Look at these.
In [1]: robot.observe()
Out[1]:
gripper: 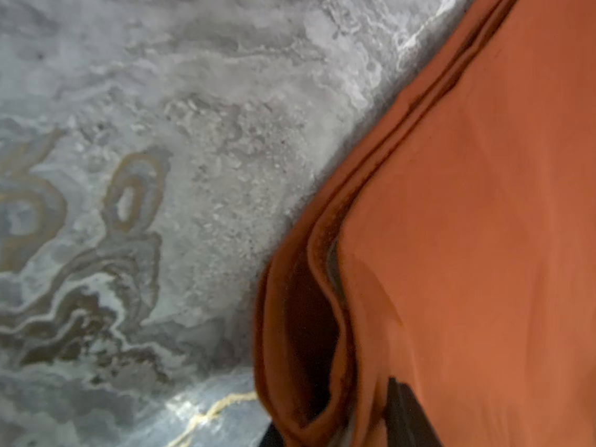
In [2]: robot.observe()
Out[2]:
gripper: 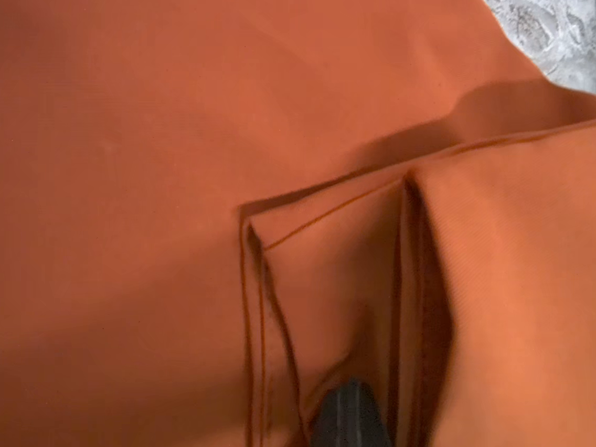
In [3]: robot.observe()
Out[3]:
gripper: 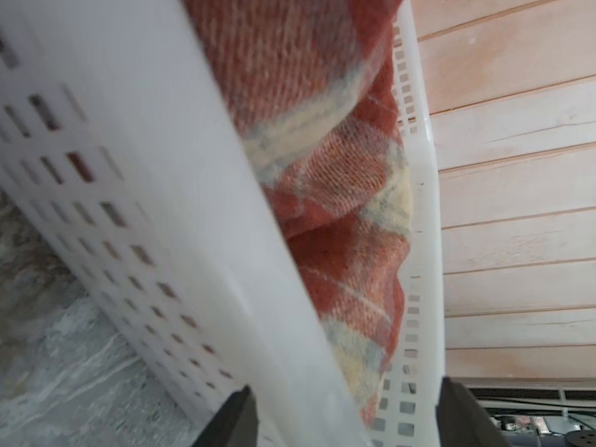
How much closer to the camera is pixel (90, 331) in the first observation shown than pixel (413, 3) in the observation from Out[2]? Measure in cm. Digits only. 3.5
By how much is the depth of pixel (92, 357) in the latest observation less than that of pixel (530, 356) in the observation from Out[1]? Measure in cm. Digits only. 4.5
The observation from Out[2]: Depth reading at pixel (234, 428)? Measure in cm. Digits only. 8.8
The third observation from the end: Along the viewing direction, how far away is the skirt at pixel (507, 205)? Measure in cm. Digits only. 13.8
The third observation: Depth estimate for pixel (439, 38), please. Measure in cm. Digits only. 30.7
